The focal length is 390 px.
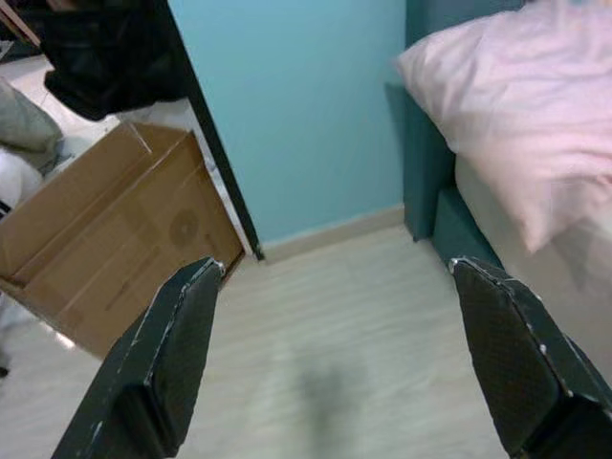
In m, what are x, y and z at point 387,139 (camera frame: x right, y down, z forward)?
(0.177, -0.204, 0.890)

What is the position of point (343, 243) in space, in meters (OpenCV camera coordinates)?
(0.090, 0.041, 1.048)

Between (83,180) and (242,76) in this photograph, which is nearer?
(242,76)

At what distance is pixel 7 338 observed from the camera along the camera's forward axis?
3.389 ft

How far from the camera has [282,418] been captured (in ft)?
2.648

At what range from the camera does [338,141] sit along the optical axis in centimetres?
86.3

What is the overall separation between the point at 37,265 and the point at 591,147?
0.923m

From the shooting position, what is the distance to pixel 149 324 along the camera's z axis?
7.5cm

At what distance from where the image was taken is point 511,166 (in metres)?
0.513

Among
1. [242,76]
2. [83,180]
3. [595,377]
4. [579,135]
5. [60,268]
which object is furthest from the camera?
[83,180]

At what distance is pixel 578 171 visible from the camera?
0.484 meters

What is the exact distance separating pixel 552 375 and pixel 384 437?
0.798 m

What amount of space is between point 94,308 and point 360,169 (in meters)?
0.628

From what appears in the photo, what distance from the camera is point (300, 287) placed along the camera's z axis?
3.238 feet

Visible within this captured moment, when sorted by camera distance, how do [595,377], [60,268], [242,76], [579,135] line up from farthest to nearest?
[242,76], [60,268], [579,135], [595,377]

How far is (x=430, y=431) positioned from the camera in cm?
74.7

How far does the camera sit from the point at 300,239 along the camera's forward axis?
1.013 meters

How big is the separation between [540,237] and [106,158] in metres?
0.833

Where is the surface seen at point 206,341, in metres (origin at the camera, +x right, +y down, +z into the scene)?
(-0.026, 0.029, 0.097)

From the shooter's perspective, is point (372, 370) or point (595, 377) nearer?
point (595, 377)

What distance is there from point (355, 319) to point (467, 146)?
490 millimetres

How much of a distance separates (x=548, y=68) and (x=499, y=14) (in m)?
0.153

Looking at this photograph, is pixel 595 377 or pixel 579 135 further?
pixel 579 135
